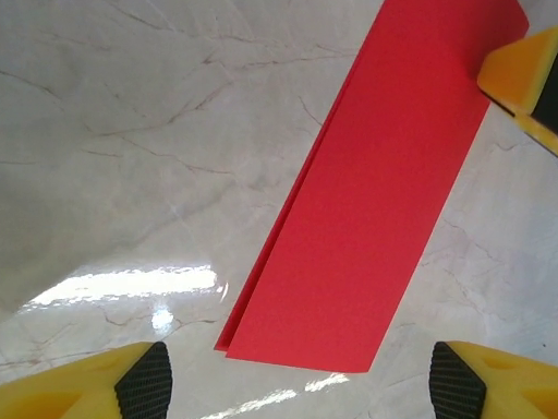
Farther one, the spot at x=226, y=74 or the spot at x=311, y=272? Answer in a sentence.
It's the spot at x=311, y=272.

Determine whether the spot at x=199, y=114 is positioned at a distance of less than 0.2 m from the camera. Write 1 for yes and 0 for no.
1

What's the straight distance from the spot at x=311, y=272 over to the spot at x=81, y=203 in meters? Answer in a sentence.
They're about 0.09 m apart.

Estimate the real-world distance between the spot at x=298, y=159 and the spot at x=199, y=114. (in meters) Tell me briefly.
~0.04 m

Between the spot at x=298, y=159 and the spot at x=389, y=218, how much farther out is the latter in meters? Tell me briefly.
0.04 m more distance.

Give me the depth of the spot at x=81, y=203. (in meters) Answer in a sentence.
It's about 0.11 m away.

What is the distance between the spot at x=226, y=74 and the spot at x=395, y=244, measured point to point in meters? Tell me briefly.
~0.12 m

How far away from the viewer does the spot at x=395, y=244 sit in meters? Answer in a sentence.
I'd estimate 0.20 m.

